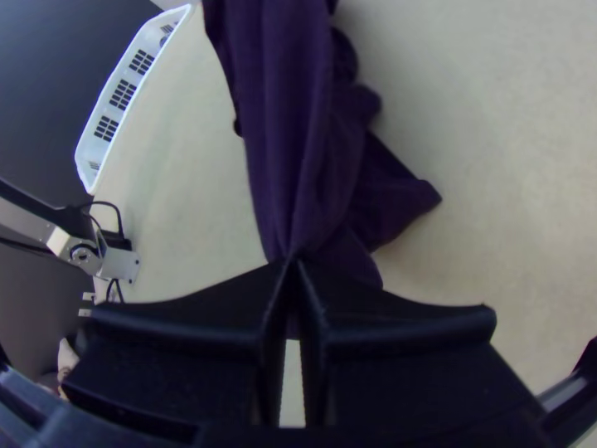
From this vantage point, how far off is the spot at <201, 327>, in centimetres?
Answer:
3.9 centimetres from the camera.
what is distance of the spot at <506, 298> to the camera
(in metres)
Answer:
Roughly 0.178 metres.
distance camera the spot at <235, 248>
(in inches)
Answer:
That's 12.5 inches.
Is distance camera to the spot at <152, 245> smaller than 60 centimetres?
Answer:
yes
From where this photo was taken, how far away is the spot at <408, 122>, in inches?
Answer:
Approximately 9.5 inches.
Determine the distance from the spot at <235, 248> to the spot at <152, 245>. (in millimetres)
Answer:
I get 172 millimetres.
